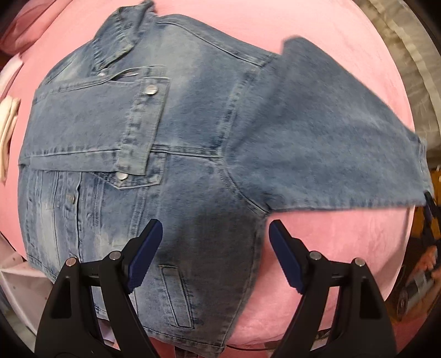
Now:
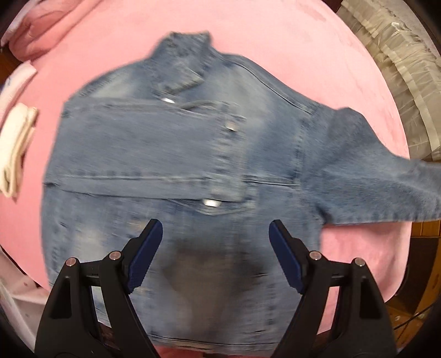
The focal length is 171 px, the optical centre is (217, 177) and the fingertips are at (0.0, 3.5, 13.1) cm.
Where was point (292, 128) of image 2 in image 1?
[229, 84]
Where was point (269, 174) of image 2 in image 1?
[184, 142]
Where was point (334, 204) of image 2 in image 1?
[280, 182]
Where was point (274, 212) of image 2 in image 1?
[184, 191]
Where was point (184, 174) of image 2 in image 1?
[100, 147]
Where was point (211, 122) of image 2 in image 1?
[131, 89]
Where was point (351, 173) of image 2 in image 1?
[305, 144]
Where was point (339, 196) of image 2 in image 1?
[287, 172]
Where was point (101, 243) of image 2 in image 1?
[51, 214]
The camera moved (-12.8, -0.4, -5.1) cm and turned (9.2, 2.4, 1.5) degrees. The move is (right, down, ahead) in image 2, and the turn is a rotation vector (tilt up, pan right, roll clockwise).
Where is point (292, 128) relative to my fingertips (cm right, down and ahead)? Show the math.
Match in image 1: (229, 84)
Lens distortion: too large to triangulate
Depth by eye: about 26.7 cm
Right of the camera: about 13.1 cm
Down from the camera: about -8.6 cm
Offset = (right, down, depth) - fingertips = (13.1, -8.6, 26.7) - (0.0, 3.5, 13.1) = (13.1, -12.1, 13.6) cm
Between the fingers? no
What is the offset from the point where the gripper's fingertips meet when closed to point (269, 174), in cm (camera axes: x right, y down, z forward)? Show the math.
Match in image 1: (184, 142)
Lens distortion: small
Corrected for the turn = (184, 142) rotated by (-9.2, -2.4, -1.5) degrees = (177, 171)
Parallax in x = 177 - 269 = -92 px
Pixels from centre = 177 - 217 = -40 px
Depth = (focal length * move right - pixels from centre * move ahead) / parallax = (171 * (-12.8) - (-40) * (-5.1)) / (-92) = (-2188.8 - 204) / (-92) = -2392.8 / (-92) = 26.0 cm
Right of the camera: about 8.2 cm
Down from the camera: about -0.5 cm
Offset = (right, down, depth) - fingertips = (8.2, -0.5, 26.0) - (0.0, 3.5, 13.1) = (8.2, -4.0, 12.9) cm
Between the fingers? no
